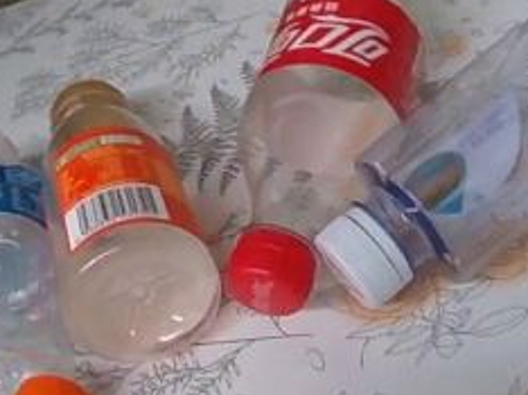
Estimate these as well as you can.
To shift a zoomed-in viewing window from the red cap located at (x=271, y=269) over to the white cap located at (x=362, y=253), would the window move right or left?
right

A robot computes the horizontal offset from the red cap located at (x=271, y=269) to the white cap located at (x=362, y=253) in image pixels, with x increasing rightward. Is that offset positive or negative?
positive

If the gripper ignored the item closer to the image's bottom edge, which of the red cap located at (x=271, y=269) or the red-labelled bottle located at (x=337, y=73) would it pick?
the red-labelled bottle

